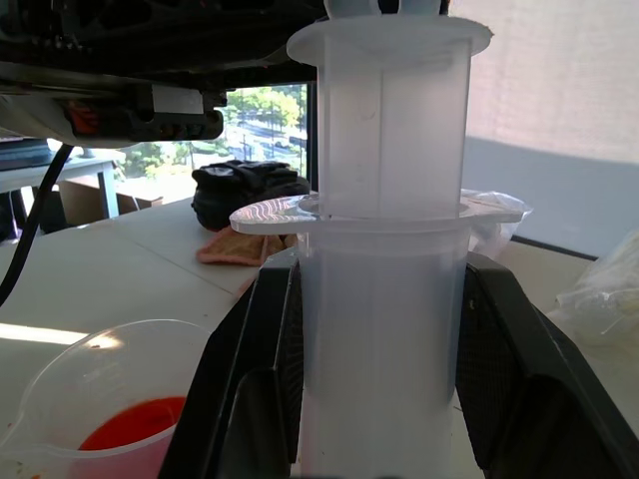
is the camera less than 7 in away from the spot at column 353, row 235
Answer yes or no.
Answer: Yes
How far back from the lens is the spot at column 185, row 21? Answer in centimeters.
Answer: 7.8 cm
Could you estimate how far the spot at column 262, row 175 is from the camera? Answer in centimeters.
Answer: 66.3 cm
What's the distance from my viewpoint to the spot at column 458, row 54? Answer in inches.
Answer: 2.8 in
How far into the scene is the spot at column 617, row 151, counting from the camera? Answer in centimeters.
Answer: 64.6 cm
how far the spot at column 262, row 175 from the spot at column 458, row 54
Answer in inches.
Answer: 24.0 in
